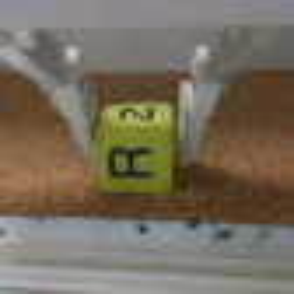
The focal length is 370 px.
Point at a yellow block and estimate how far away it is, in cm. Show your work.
Pixel: (138, 155)
Edges: (96, 147), (173, 147)
Span in the image = 173 - 96 = 77 px
Real span ≈ 3.5 cm
Distance from the camera = focal length · real span / span in the image = 370 · 3.5 / 77 = 16.8 cm
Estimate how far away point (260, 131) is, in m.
0.24
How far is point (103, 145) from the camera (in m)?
0.17
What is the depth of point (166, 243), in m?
0.15
